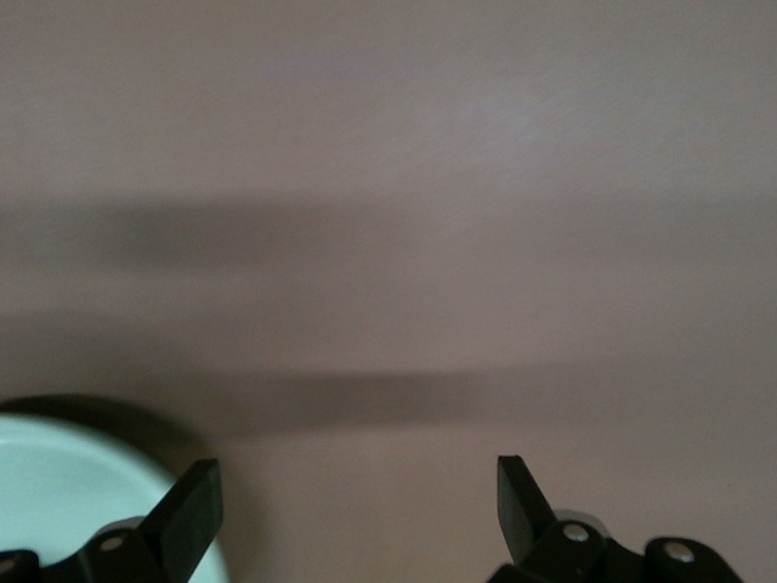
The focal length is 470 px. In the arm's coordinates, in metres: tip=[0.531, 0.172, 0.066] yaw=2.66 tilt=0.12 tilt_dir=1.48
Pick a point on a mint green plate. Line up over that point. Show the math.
Mint green plate: pixel (71, 480)
Going straight down, the gripper lands at: (360, 379)
Error right in the image ≈ -0.146 m
Error up in the image ≈ -0.046 m
Image right, in the arm's axes = (cos(yaw), sin(yaw)) = (cos(2.66), sin(2.66)) = (-0.886, 0.463)
Image up, in the arm's axes = (-sin(yaw), cos(yaw)) = (-0.463, -0.886)
Move = error right · image right + error up · image up = -0.146 · (-0.886, 0.463) + (-0.046) · (-0.463, -0.886) = (0.151, -0.027) m
New position = tip + move = (0.531, 0.172) + (0.151, -0.027) = (0.682, 0.145) m
Length of the move = √(0.151² + (-0.027)²) = 0.153 m
Lined up before moving (within 0.02 m)? 0.153 ≥ 0.02, so no
